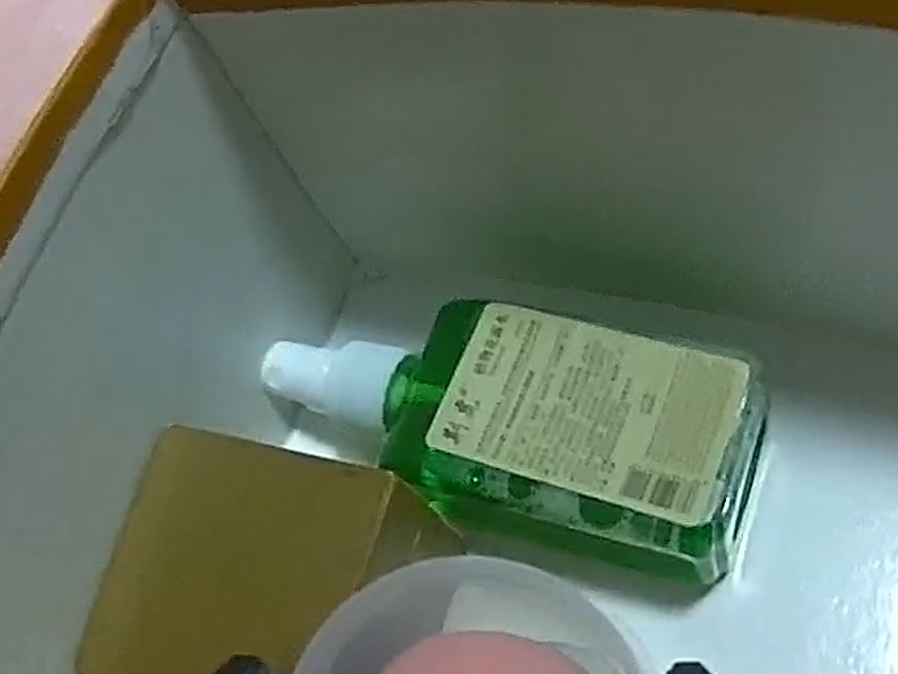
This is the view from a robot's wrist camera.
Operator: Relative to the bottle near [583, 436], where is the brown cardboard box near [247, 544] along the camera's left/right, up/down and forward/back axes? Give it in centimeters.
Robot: 6.7 cm left; 2.1 cm down; 0.7 cm back
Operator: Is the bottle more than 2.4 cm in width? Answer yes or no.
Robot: Yes
